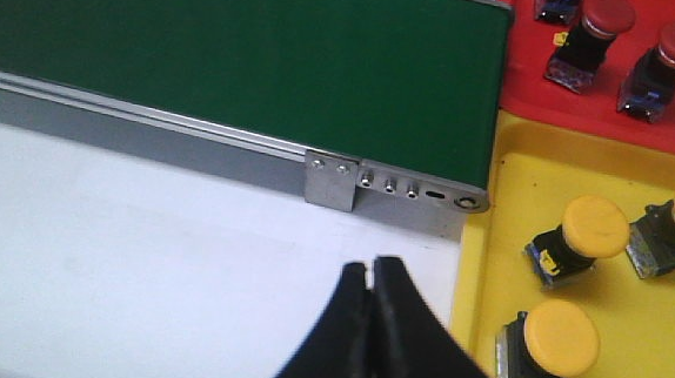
Input: Determine the axial distance between the fingertips and the yellow button at (561,336).
Output: about 14.3 cm
Input: Which way and how far, horizontally and vertically, to line the fingers up with the yellow button at (561,336)?
Output: 9.3 cm to the right, then 12.0 cm down
